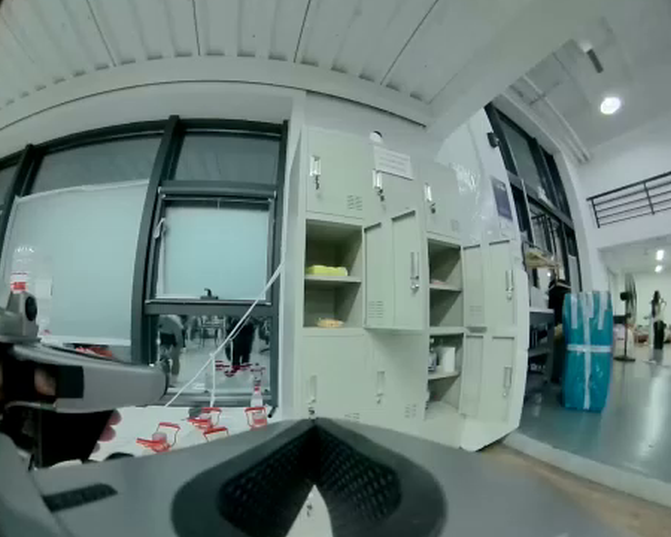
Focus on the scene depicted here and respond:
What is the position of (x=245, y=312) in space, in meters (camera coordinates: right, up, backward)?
(-0.598, -0.282, -1.393)

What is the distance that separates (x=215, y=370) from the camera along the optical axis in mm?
1346

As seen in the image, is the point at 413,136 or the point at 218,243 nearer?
the point at 218,243

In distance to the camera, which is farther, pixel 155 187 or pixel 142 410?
pixel 155 187

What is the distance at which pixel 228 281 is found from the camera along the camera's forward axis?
1.44 m

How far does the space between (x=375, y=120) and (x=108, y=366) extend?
7.071 ft

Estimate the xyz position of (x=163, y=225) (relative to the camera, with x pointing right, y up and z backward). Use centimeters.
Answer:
(-120.3, 34.5, -134.7)

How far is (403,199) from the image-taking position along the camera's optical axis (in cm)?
106.8

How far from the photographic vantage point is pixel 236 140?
1.72m

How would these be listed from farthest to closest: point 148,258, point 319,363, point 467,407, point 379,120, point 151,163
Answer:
point 379,120
point 151,163
point 148,258
point 467,407
point 319,363

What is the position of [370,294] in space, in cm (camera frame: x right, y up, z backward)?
(14.0, -10.1, -88.5)

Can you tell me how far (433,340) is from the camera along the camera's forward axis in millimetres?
1115

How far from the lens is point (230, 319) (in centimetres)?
141.4

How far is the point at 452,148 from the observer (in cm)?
202.9

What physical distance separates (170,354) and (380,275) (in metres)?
1.48

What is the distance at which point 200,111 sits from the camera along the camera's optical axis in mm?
1501

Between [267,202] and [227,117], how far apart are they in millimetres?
875

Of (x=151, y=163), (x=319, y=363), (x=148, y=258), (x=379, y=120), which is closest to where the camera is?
(x=319, y=363)

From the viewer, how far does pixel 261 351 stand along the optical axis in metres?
1.49

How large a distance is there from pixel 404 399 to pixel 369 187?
954 millimetres

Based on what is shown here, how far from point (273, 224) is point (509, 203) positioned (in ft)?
8.25

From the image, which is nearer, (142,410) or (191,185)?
(142,410)

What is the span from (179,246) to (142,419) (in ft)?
3.80
